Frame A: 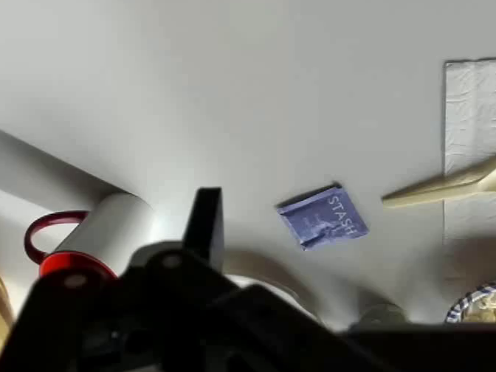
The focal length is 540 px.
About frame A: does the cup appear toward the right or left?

Left

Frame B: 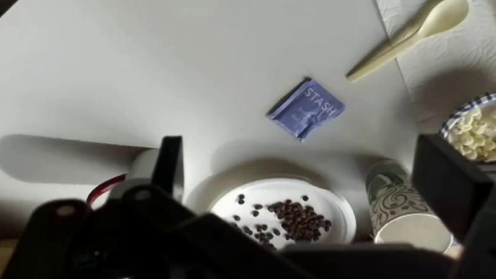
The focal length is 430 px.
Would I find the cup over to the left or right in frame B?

Right

